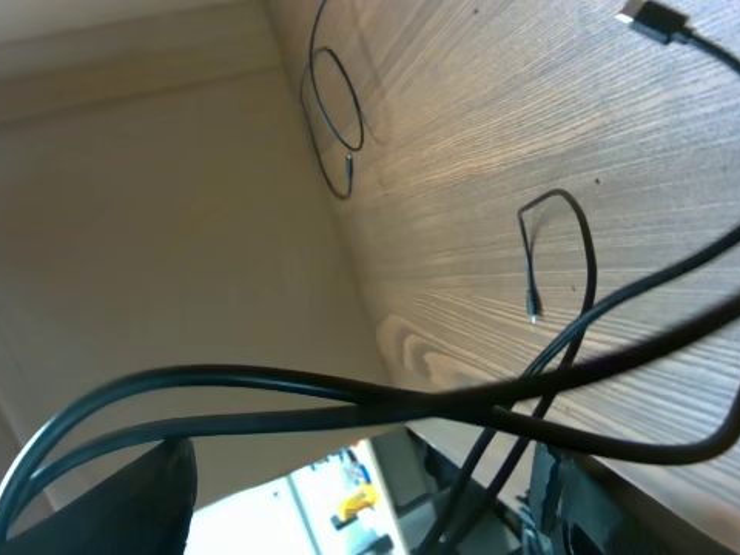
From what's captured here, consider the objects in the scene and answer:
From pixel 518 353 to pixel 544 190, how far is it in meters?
0.180

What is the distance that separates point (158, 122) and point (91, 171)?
0.417ft

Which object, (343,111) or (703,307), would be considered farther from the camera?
(343,111)

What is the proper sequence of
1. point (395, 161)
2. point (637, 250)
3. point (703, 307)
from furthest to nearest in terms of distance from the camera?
point (395, 161) → point (637, 250) → point (703, 307)

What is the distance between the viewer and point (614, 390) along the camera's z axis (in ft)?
1.213

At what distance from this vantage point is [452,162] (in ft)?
1.520

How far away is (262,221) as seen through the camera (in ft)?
2.783

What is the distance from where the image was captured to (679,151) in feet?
0.842

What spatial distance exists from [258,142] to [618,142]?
25.78 inches

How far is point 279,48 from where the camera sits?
82.5cm

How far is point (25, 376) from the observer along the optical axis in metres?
0.780

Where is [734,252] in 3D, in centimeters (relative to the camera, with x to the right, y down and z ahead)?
(18.3, -1.3, 24.8)

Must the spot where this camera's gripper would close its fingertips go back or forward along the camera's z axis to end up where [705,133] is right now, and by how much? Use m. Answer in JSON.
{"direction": "forward", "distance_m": 0.146}

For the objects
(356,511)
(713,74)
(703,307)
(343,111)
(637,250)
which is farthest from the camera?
(356,511)

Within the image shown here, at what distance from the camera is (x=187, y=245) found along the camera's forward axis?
82.0cm

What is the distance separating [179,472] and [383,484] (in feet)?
7.212

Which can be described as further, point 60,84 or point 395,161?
point 60,84

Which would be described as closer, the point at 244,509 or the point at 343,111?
the point at 343,111

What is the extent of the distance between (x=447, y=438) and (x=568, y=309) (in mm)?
440

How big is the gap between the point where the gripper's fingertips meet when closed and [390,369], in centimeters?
83.1

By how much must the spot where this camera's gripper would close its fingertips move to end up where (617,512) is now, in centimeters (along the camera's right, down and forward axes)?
(3.3, -0.3, -2.8)

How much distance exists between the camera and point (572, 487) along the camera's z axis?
0.080 metres

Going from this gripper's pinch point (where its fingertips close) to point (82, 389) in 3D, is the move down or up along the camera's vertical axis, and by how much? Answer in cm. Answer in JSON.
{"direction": "down", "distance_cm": 14.6}

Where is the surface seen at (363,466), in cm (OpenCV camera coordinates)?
(-3.0, 83.1, 219.9)

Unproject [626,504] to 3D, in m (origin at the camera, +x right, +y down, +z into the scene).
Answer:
(0.035, 0.031, 0.067)

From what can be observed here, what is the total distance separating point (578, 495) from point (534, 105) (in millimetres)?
313

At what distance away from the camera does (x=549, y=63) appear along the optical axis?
1.031 ft
